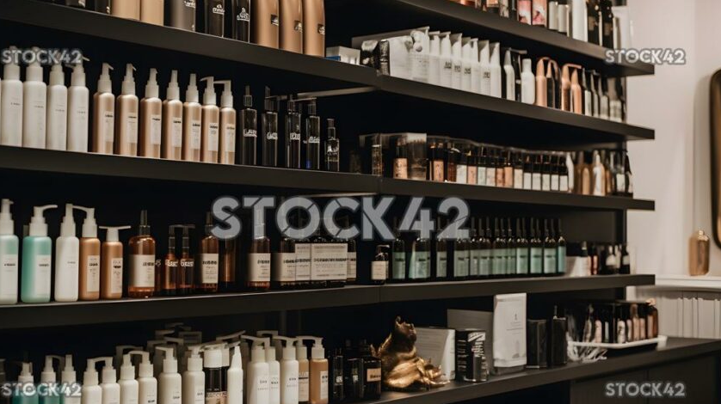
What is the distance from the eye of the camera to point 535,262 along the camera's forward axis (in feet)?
12.3

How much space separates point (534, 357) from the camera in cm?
357

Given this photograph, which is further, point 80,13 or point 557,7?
point 557,7

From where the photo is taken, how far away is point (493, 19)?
3.48 metres

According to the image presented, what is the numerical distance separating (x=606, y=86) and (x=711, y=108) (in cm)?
125

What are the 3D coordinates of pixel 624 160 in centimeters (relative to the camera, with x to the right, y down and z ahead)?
(125, -20, 435)

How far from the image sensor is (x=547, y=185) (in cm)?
382

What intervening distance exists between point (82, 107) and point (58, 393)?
0.68 m

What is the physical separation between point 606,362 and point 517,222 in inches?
28.5

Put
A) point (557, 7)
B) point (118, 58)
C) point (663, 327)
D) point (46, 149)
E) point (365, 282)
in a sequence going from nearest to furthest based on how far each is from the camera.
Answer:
point (46, 149), point (118, 58), point (365, 282), point (557, 7), point (663, 327)

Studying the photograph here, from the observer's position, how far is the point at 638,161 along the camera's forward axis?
16.6 ft

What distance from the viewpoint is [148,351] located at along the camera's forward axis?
2.39 metres

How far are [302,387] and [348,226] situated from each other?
57 centimetres

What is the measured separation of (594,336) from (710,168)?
5.99 feet

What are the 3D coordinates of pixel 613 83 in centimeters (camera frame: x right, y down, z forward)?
(128, -60, 461)

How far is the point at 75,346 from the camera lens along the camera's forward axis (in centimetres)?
247

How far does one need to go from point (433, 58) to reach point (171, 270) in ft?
4.40

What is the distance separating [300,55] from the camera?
8.57ft

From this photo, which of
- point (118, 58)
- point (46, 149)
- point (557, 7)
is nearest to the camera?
point (46, 149)

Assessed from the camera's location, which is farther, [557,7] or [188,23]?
[557,7]

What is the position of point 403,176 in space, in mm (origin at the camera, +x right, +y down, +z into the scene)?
(145, -87, 3110)

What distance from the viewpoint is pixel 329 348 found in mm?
3197

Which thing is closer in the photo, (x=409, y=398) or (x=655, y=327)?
(x=409, y=398)
